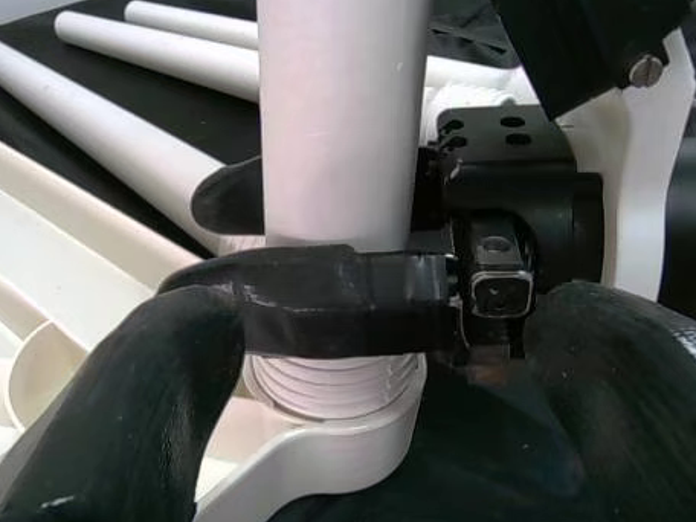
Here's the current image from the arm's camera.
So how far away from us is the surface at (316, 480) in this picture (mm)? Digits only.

178

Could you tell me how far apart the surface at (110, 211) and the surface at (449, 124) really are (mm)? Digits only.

128

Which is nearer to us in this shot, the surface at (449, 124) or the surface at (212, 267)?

surface at (212, 267)

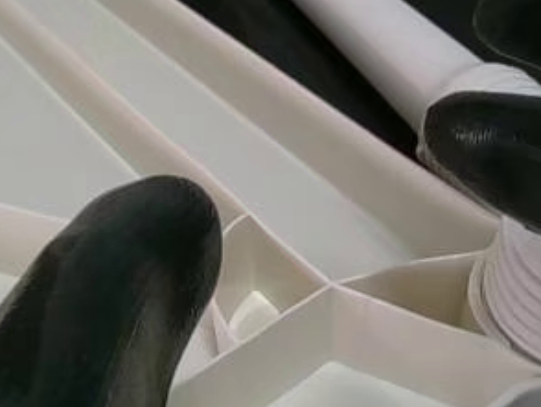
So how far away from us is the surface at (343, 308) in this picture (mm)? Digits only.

175

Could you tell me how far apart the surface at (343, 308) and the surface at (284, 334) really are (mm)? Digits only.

16

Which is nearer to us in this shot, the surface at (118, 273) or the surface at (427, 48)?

surface at (118, 273)

